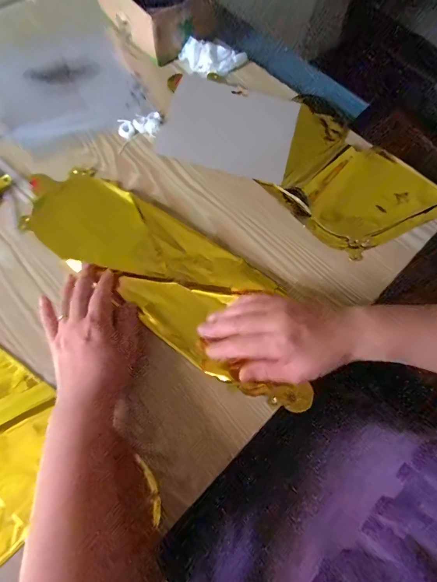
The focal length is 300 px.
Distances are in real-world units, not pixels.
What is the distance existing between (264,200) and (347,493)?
0.341 metres

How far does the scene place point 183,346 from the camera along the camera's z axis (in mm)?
337

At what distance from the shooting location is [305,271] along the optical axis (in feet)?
1.247

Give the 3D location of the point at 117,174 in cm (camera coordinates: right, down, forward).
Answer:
(-14.3, -16.5, 42.2)

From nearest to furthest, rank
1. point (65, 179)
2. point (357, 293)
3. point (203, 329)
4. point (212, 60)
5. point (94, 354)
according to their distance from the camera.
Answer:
point (94, 354)
point (203, 329)
point (357, 293)
point (65, 179)
point (212, 60)

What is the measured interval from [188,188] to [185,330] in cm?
20.6

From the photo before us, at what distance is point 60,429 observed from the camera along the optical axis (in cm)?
23.9

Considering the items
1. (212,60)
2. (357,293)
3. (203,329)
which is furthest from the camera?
(212,60)

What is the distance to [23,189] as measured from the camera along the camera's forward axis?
1.338ft

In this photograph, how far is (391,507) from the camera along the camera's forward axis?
20.1 centimetres

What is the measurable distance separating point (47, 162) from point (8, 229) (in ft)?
0.380

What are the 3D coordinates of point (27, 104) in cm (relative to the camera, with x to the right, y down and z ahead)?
(-32.8, -32.0, 51.2)

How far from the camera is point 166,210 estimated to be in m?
0.401

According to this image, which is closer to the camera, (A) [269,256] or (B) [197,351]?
(B) [197,351]

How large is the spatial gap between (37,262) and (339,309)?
0.378 m

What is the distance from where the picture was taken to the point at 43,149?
0.434m

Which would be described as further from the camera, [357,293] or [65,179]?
[65,179]

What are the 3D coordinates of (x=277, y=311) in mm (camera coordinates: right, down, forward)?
(57, 20, 284)

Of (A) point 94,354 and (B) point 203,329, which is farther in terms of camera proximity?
(B) point 203,329

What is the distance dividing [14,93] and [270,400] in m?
0.623

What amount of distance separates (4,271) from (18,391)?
0.492 feet

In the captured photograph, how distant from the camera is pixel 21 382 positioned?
322 mm

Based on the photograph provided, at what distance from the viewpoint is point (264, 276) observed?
367 millimetres
